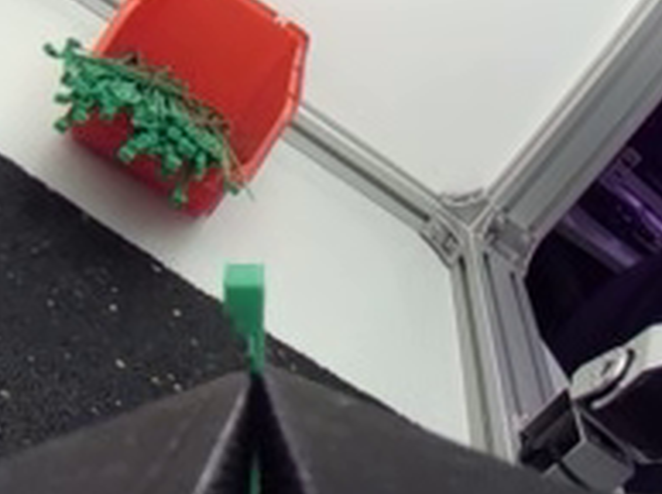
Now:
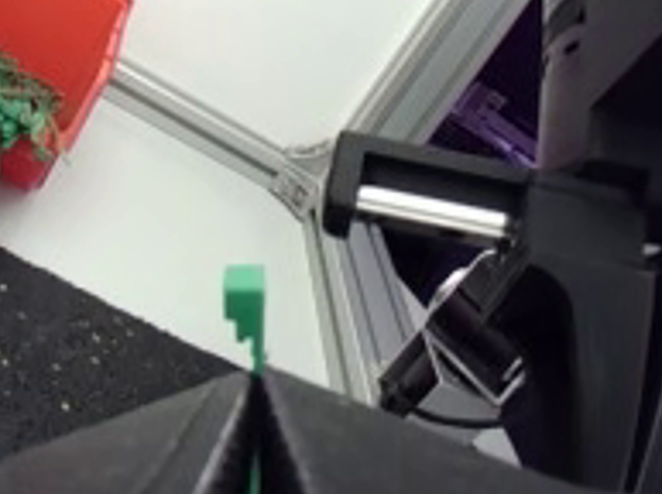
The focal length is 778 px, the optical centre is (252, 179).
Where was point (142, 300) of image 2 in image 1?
[304, 336]
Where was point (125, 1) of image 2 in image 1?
[301, 38]
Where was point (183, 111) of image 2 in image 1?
[343, 149]
